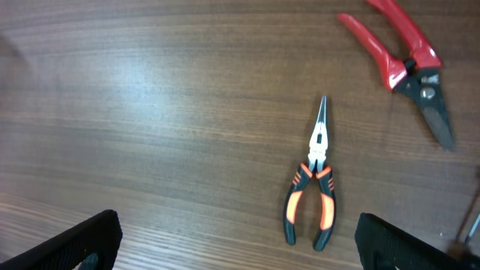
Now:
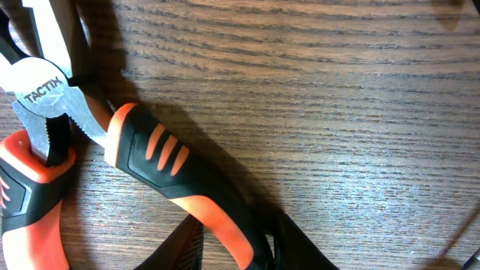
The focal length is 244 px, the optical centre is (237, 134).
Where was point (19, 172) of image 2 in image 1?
[306, 173]
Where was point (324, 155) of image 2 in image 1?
[397, 184]
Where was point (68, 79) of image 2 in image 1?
[325, 149]
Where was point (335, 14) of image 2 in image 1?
[399, 141]
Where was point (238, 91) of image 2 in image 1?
[368, 159]
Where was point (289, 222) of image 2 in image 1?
on the gripper
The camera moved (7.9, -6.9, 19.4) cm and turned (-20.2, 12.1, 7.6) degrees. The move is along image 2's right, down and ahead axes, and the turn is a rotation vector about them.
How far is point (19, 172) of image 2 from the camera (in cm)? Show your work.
Match in image 1: (306, 173)
Lens distortion: small
With the camera's turn undone = (306, 173) rotated by (20.2, -12.1, -7.6) degrees = (252, 80)
Shift in x = 252 - 19 = 233 px
Pixels from centre = 252 - 237 = 15 px
Depth = (focal length * move right - pixels from centre * move ahead) / shift = (244 * 7.9 - 15 * 19.4) / 233 = (1927.6 - 291) / 233 = 1636.6 / 233 = 7.0 cm
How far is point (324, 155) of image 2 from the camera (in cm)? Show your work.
Match in image 1: (397, 184)
Lens distortion: small
With the camera's turn undone = (397, 184) rotated by (20.2, -12.1, -7.6) degrees = (331, 80)
Shift in y = 80 - 155 = -75 px
Pixels from centre = 80 - 134 = -54 px
Depth = (focal length * move down - pixels from centre * move ahead) / shift = (244 * (-6.9) - (-54) * 19.4) / (-75) = (-1683.6 - (-1047.6)) / (-75) = -636 / (-75) = 8.5 cm
